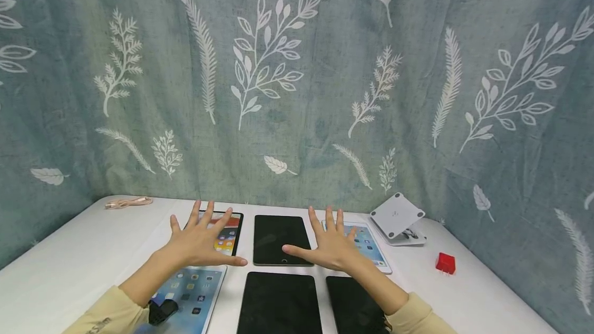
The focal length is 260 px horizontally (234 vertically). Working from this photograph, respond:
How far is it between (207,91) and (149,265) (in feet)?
1.456

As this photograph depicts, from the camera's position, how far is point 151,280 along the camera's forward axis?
0.337m

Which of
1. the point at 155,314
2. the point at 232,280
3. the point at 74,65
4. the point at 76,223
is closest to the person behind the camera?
the point at 155,314

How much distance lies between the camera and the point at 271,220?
809 mm

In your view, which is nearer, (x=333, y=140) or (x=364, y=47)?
(x=364, y=47)

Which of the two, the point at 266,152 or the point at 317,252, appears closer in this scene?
the point at 317,252

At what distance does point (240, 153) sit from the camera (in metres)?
0.698

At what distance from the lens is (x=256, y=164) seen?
71.5 centimetres

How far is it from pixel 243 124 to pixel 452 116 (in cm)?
54.2

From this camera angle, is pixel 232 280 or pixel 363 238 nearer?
pixel 232 280

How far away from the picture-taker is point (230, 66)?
59.9 centimetres

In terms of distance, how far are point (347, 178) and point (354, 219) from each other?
150 millimetres

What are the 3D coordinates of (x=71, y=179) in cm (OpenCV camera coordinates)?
(-51.7, 3.2, 59.0)

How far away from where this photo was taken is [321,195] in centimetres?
78.7

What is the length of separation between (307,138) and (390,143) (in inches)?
9.41

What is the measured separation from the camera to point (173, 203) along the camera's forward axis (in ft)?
2.349

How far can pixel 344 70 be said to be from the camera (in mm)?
625

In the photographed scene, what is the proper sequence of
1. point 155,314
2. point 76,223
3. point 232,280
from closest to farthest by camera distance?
point 155,314
point 232,280
point 76,223

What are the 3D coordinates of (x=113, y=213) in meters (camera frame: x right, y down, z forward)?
(-0.461, 0.130, 0.647)

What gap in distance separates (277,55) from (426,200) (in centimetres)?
63.2

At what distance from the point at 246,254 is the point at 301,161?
30.9cm

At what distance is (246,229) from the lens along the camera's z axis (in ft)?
2.139

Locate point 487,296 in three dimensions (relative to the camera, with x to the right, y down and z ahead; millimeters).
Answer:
(393, 298, 543)
